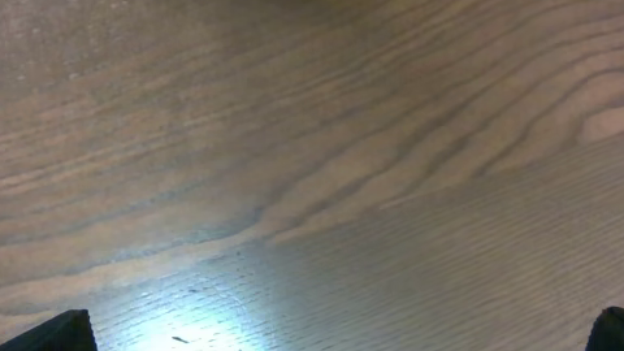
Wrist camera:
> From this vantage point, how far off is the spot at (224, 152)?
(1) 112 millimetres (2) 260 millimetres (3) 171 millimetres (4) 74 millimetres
2
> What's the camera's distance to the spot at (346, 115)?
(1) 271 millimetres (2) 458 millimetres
1
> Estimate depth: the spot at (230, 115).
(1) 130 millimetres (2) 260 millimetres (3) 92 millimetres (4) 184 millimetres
2
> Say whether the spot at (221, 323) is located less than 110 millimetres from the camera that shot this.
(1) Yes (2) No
2
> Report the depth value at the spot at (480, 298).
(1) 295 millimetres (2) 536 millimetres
1
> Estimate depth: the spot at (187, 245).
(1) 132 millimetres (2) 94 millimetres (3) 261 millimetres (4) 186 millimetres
3
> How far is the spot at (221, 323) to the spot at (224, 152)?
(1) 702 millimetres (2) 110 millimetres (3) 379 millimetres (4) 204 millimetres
2
